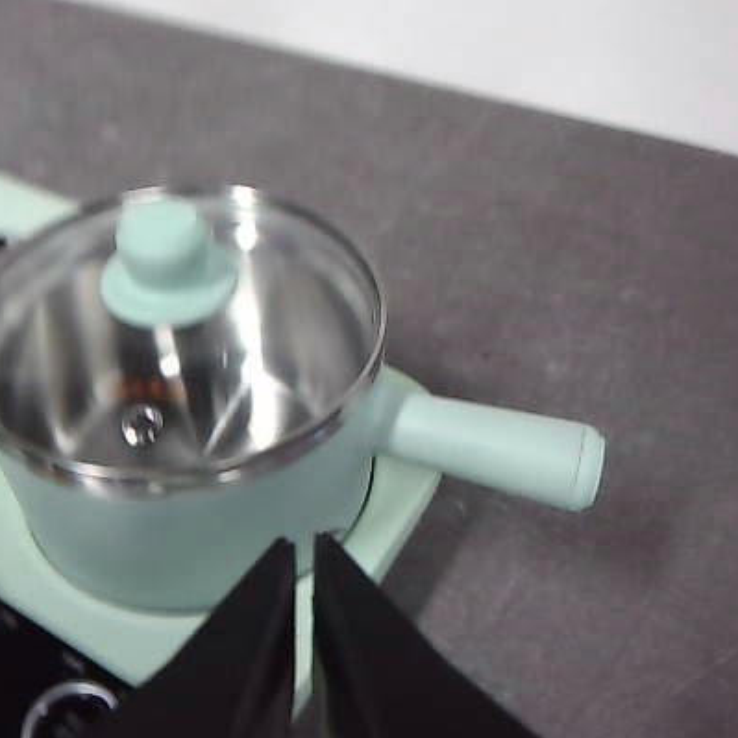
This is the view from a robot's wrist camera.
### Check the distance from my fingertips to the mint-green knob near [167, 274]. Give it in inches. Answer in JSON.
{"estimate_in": 7.1}

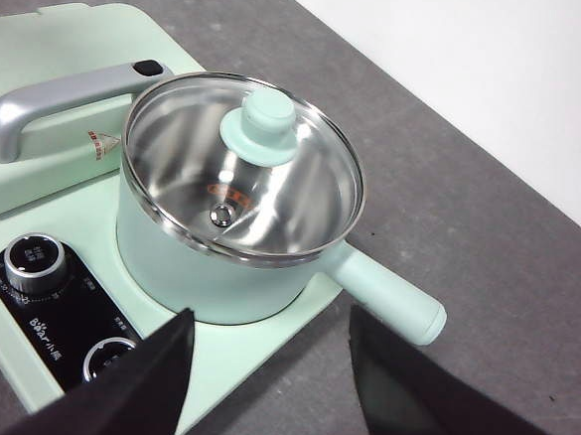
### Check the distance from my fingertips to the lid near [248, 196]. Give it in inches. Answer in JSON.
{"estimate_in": 7.9}

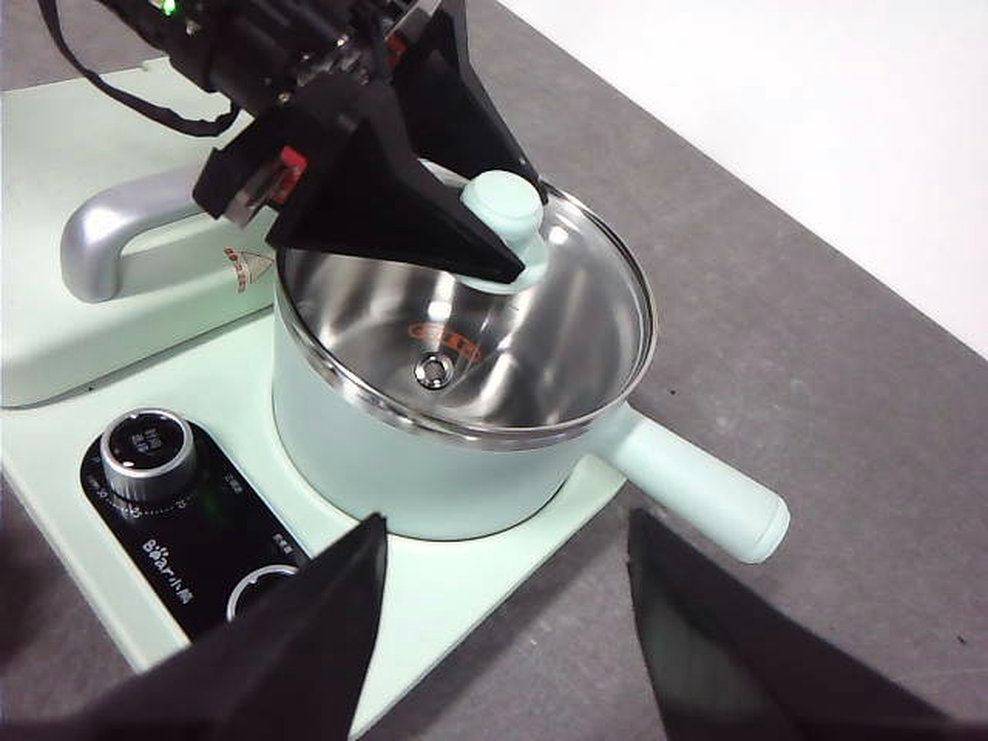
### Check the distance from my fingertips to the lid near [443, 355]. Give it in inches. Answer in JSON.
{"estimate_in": 8.5}

